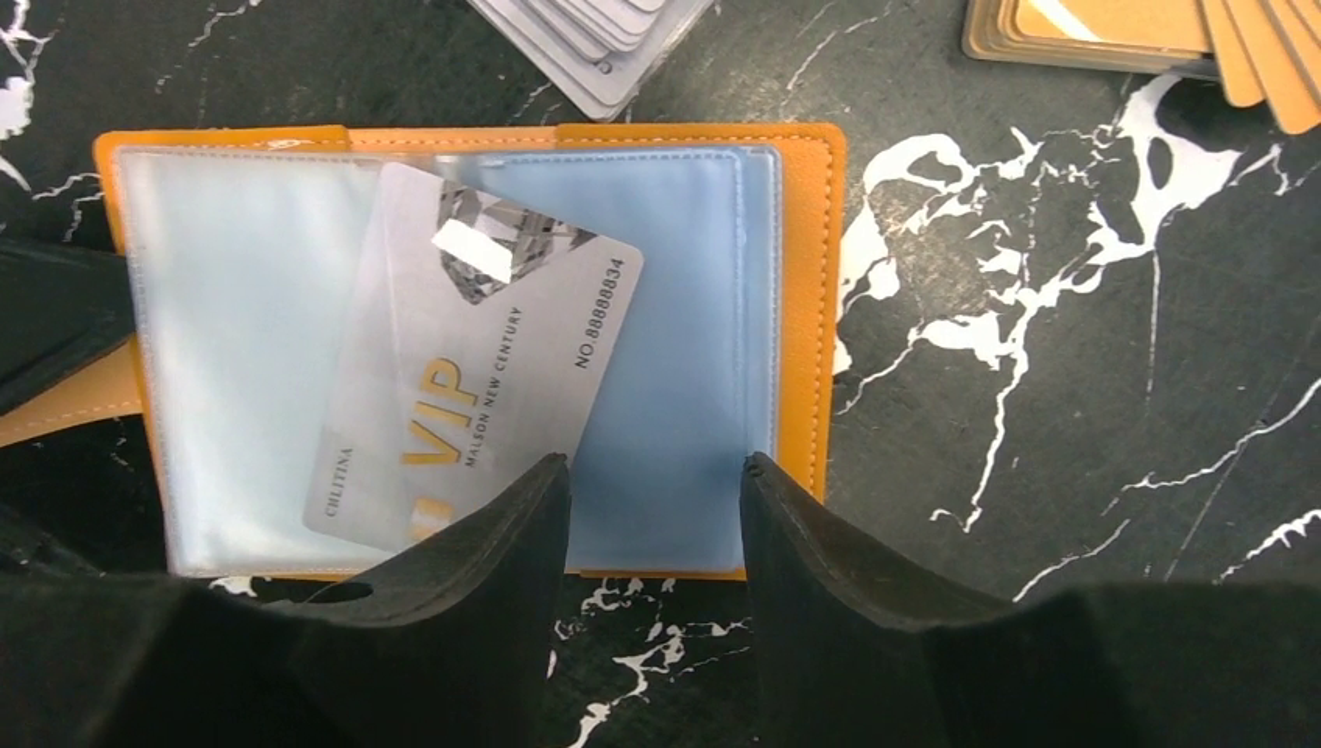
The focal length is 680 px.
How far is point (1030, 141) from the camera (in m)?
0.138
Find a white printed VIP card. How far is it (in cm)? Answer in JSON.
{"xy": [493, 292], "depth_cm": 13.6}
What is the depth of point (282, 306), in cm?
13.9
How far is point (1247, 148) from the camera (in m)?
0.136
